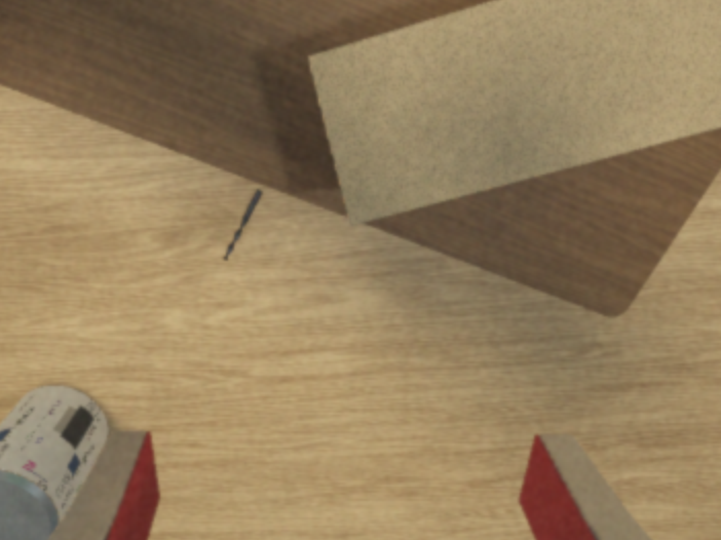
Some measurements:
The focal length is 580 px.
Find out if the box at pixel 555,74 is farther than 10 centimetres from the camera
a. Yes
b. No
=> a. Yes
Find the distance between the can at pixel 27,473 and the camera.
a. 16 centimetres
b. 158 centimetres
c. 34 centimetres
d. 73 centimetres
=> c. 34 centimetres
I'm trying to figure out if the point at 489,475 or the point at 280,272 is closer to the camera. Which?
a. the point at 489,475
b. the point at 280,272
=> b. the point at 280,272
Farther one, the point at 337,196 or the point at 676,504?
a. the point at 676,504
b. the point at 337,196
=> a. the point at 676,504
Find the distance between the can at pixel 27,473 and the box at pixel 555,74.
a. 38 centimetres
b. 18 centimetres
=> a. 38 centimetres
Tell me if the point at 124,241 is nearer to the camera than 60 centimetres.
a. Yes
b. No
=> a. Yes
